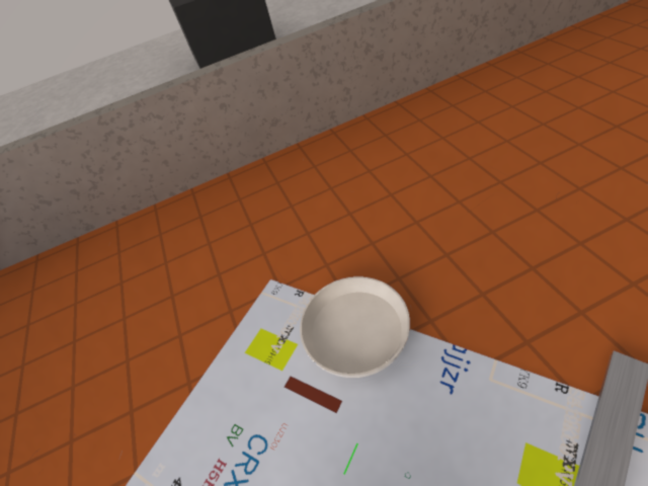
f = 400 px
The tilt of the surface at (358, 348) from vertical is 90°.
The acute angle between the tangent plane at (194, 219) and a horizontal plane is 0°.
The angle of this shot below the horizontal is 47°.
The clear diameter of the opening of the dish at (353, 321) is 88 millimeters.
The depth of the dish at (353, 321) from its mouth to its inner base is 14 millimeters.
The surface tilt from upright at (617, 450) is 90°.
